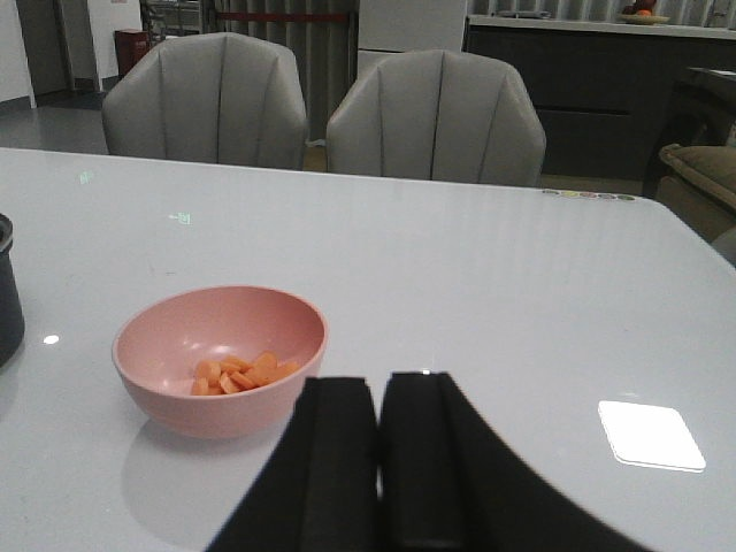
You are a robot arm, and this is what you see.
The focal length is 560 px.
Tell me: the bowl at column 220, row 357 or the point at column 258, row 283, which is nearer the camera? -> bowl at column 220, row 357
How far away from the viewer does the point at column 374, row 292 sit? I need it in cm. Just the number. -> 55.3
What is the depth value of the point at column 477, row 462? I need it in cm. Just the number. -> 8.3
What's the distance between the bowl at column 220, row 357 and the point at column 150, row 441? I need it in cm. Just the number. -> 7.8
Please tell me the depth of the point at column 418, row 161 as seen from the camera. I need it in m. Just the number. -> 1.322
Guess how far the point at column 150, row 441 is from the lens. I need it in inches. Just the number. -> 14.1
